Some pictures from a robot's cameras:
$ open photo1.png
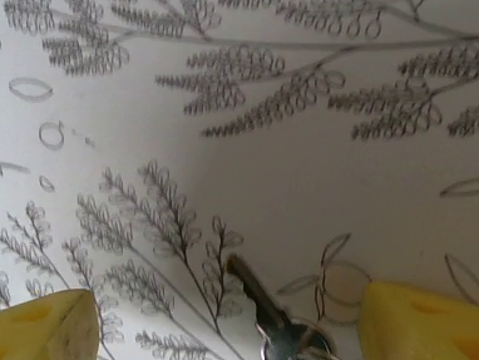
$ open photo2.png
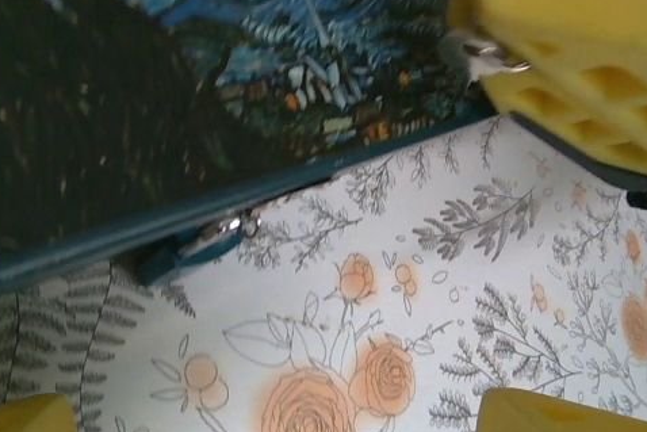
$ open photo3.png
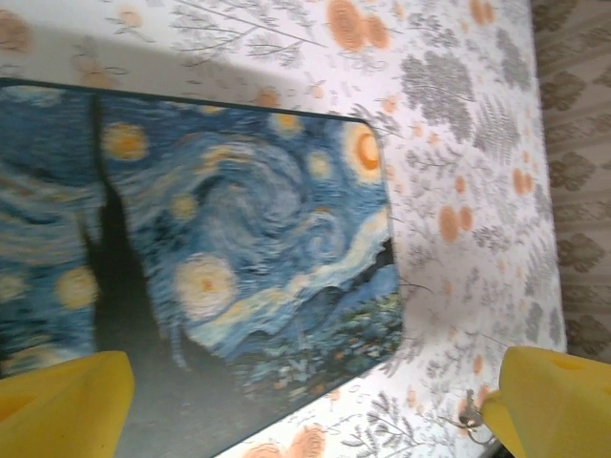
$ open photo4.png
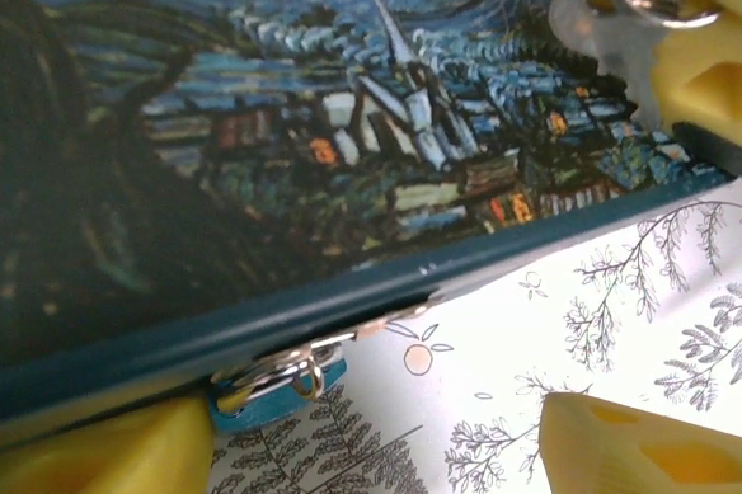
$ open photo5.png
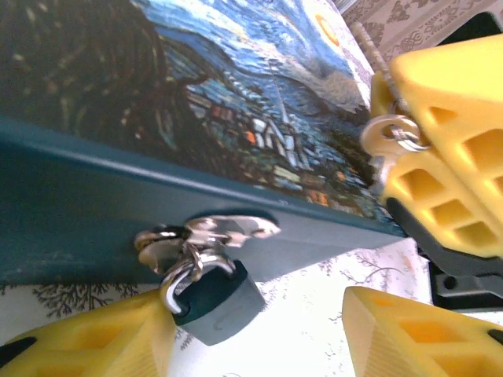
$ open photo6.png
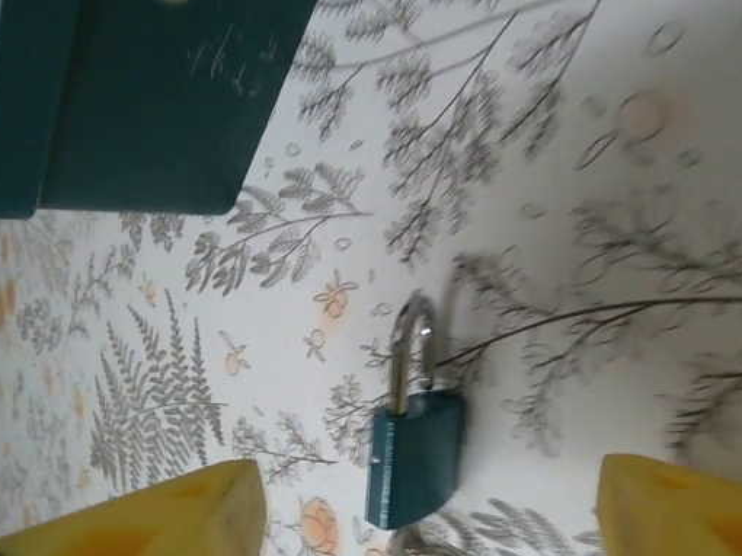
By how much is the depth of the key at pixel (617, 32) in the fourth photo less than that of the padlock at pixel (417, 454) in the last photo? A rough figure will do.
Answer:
0.06 meters
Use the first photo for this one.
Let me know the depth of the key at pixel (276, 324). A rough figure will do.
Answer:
0.10 meters
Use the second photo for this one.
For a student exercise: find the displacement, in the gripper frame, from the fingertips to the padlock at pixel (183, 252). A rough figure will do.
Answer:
0.02 meters left; 0.01 meters up; 0.04 meters forward
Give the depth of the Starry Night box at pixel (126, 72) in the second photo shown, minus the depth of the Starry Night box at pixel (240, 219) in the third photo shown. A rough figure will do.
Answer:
-0.06 meters
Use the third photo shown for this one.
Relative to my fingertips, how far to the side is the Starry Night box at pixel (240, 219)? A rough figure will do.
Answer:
0.03 meters left
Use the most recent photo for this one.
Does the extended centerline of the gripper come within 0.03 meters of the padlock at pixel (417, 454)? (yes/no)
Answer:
yes
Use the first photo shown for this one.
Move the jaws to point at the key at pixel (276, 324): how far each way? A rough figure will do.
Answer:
0.01 meters right; 0.01 meters down
